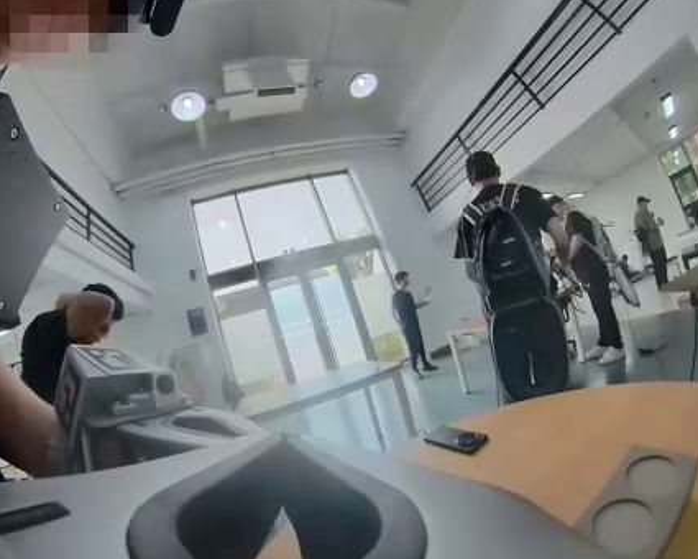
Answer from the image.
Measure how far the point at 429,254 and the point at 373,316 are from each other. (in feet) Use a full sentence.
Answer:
A string stretched from the point at 429,254 to the point at 373,316 would measure 7.5 feet.
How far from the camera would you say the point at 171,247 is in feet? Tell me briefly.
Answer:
The point at 171,247 is at a depth of 15.3 feet.
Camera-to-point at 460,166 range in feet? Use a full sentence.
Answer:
Relative to the camera, the point at 460,166 sits at a depth of 18.7 feet.
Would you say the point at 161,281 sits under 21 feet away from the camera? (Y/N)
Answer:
Y.
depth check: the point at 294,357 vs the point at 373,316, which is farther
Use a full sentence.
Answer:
When the point at 294,357 and the point at 373,316 are compared by camera distance, the farther is the point at 373,316.
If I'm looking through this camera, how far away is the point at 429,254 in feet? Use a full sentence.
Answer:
Measured from the camera, the point at 429,254 is 22.1 feet away.
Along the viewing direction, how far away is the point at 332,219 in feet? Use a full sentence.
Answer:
From where the picture was taken, the point at 332,219 is about 21.4 feet away.
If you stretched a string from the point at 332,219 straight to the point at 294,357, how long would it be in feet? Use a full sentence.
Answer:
Measured point to point, the point at 332,219 and the point at 294,357 are 12.0 feet apart.
